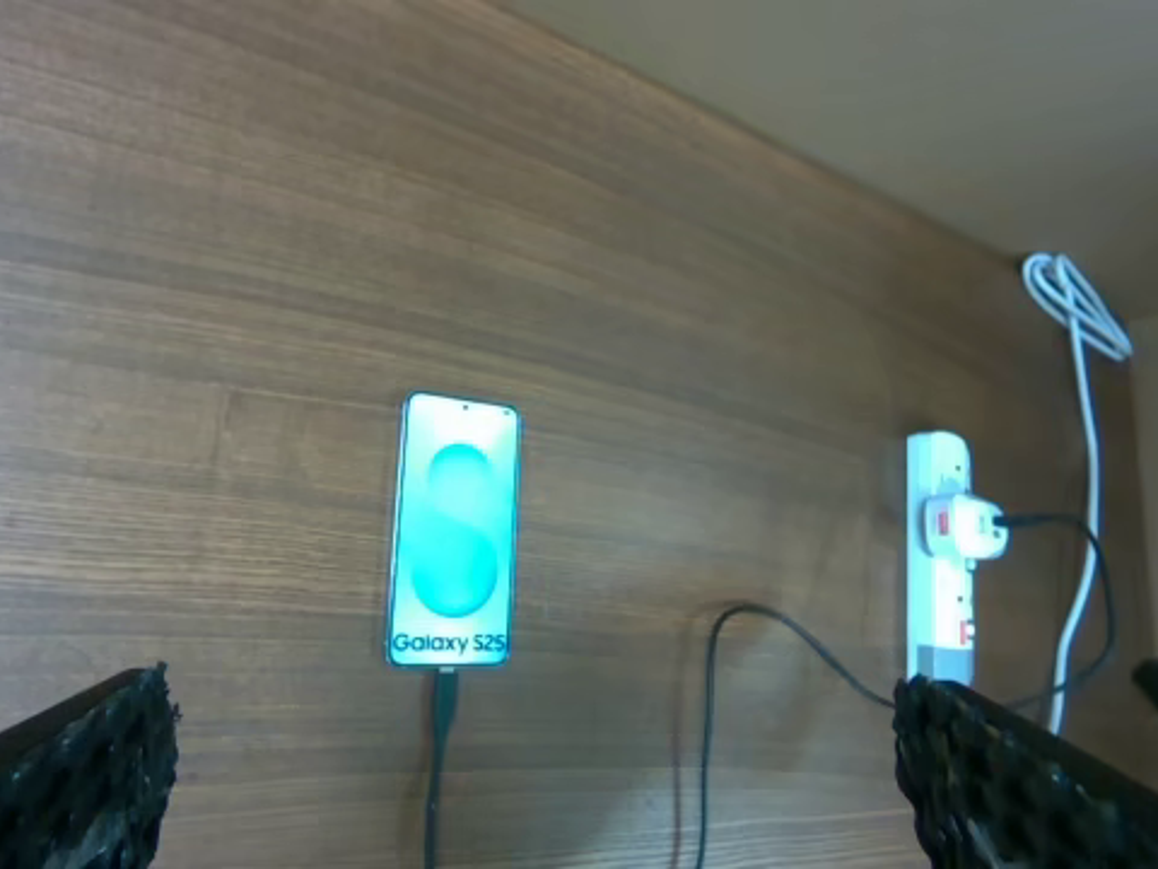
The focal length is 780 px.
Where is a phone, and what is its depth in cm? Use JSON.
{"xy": [457, 491], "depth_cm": 43.3}
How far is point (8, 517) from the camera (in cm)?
33.2
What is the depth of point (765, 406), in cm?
58.0
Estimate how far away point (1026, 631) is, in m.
0.71
